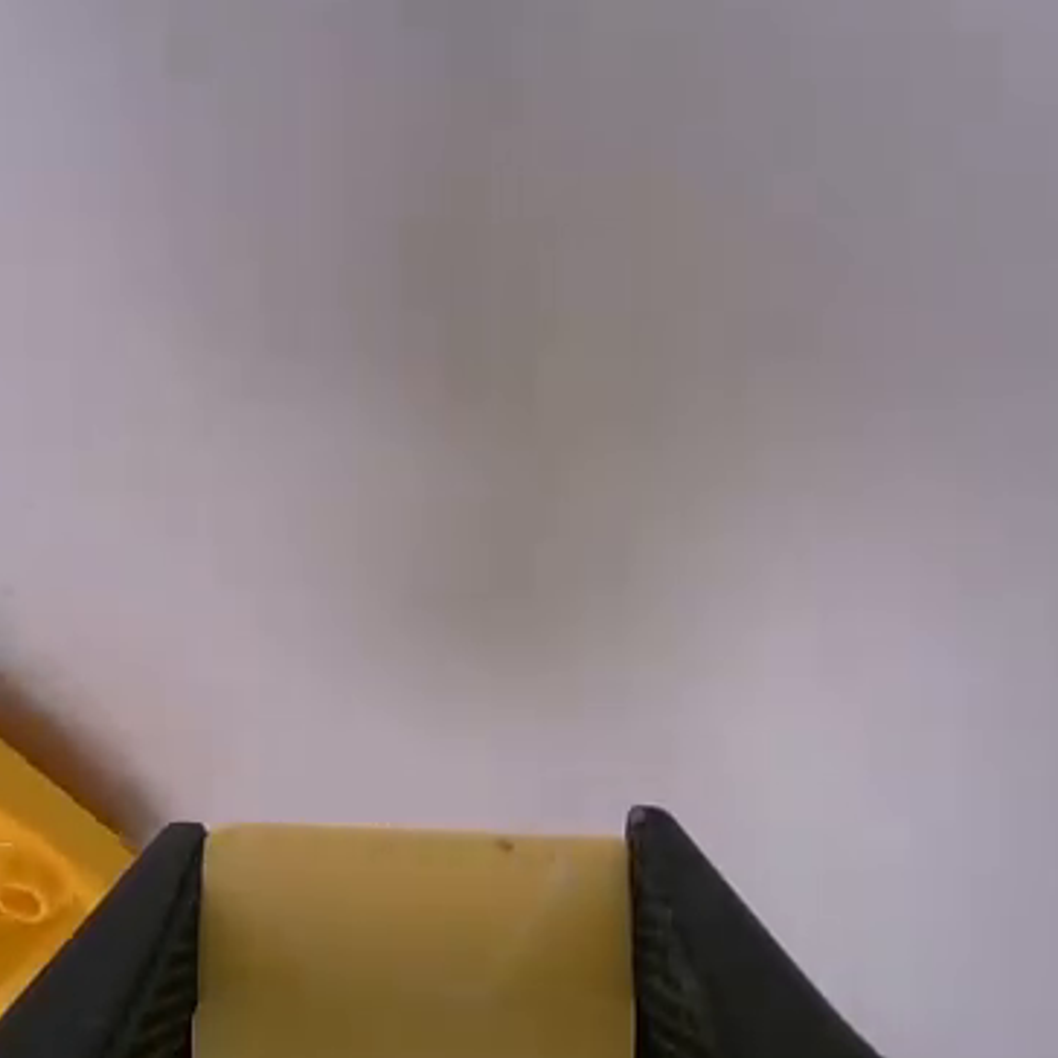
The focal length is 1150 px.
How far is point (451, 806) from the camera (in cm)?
17.4
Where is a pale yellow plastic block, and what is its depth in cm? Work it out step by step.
Location: (408, 989)
Opposite edges: (202, 986), (629, 986)
Size in the image = 629 - 202 = 427 px
Actual size ≈ 3.0 cm
Distance = focal length × actual size / size in the image = 1150 × 3.0 / 427 = 8.1 cm
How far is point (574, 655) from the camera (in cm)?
15.3
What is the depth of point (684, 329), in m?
0.125
